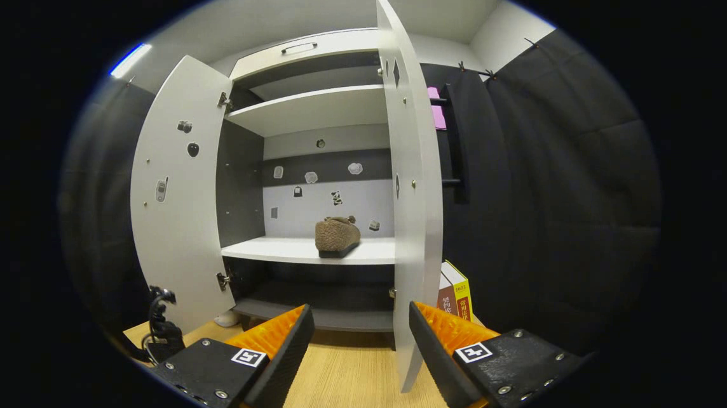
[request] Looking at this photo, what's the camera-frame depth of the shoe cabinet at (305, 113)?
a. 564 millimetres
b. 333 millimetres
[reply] a
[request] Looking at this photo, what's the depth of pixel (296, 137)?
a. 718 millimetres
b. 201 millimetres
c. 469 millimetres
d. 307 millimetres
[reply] a
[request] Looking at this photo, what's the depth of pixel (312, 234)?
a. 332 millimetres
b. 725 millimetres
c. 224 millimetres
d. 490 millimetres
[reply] b
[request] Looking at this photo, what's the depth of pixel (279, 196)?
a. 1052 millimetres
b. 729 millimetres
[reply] b
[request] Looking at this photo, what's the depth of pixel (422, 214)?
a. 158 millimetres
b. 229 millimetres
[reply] a
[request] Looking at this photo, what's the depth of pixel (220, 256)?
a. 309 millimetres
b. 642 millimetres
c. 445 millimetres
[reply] c
